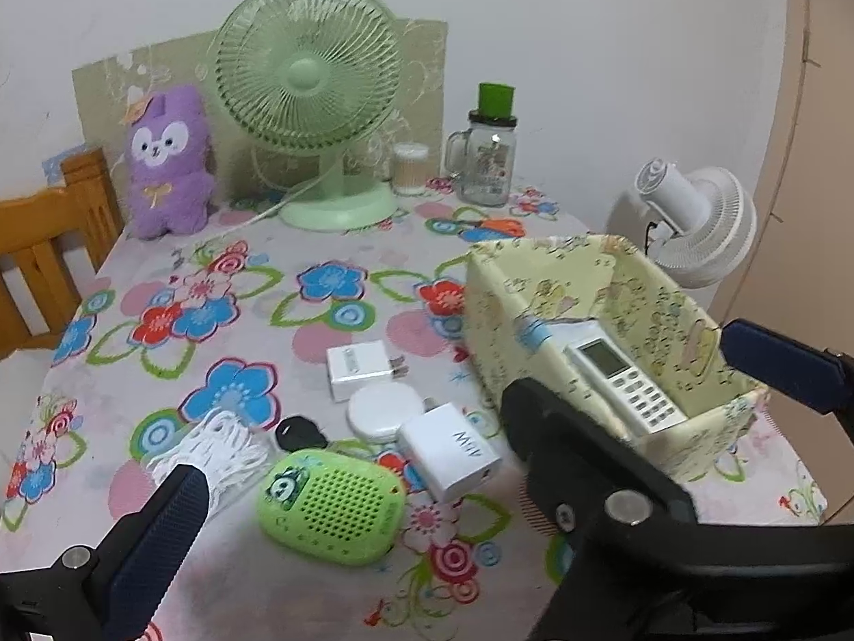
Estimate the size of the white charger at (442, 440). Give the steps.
True size ≈ 5.9 cm
Edge pixels: (425, 413), (474, 489)
Size in pixels = √((474 - 425)² + (489 - 413)²) = 90 px
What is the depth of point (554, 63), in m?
0.580
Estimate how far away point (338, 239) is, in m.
0.510
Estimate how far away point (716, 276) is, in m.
0.621
